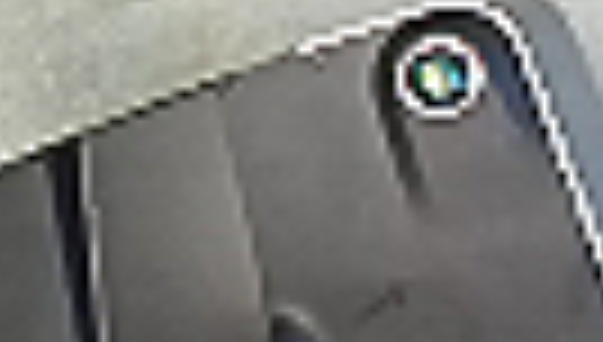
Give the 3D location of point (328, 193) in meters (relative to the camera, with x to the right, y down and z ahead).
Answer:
(0.017, 0.015, 0.610)

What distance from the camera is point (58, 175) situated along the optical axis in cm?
74.6

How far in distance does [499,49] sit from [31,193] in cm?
43.1

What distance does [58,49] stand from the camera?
103.6cm

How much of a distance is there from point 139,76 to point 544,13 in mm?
518

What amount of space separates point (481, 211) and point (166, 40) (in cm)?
52.5

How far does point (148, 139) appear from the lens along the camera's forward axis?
744 millimetres

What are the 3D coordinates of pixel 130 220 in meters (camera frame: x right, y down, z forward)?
(-0.156, 0.046, 0.738)

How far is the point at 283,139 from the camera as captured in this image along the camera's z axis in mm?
628

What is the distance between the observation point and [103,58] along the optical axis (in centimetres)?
101.2

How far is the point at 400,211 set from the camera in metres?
0.588

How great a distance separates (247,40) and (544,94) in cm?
44.7

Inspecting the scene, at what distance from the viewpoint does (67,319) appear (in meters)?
0.713

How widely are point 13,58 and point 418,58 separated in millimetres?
689

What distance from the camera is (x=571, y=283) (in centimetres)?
54.3

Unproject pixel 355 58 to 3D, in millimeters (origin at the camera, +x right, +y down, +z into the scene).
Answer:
(38, -83, 605)

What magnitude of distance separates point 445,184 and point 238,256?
0.190m

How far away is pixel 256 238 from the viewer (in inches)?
25.02
